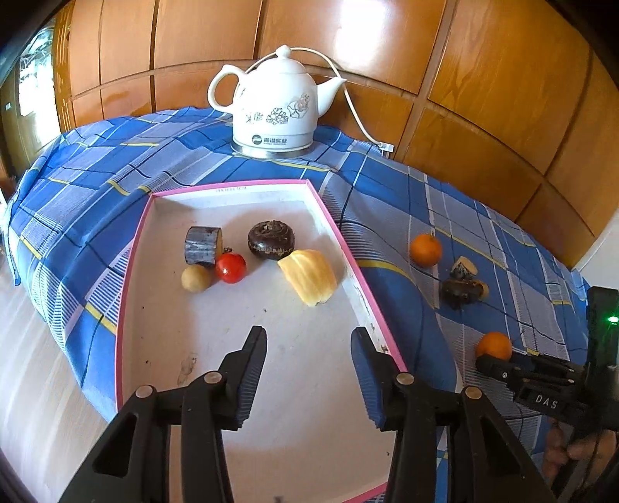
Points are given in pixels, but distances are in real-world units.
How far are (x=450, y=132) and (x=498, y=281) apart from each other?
0.340m

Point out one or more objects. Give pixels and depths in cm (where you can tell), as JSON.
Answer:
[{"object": "red tomato", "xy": [231, 267], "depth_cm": 18.3}, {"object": "wooden wall", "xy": [503, 77]}, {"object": "dark round fruit", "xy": [271, 240], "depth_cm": 20.3}, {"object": "cord", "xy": [354, 112]}, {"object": "small tan fruit", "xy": [196, 278], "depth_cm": 17.2}, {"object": "white ceramic kettle", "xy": [271, 104], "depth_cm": 29.1}]

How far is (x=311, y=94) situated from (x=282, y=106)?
0.056 m

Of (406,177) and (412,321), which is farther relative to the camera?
(406,177)

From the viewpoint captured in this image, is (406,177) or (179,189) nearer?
(179,189)

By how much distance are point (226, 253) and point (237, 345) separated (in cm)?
7.4

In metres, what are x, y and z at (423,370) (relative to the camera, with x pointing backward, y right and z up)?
(-0.156, 0.089, -0.078)

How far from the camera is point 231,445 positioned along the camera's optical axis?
11.7 cm

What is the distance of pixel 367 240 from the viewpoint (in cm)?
23.1

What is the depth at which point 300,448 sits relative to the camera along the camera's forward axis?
124mm

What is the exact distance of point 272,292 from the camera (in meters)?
0.198

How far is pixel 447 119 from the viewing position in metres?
0.373

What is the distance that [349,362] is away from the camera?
0.557 feet

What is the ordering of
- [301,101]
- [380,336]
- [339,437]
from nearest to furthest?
[339,437], [380,336], [301,101]

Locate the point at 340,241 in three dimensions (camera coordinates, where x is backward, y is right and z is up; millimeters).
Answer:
(-212, 29, 26)

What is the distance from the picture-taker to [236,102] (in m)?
0.310

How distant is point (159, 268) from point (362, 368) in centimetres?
19.4

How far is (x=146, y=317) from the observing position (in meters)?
0.160
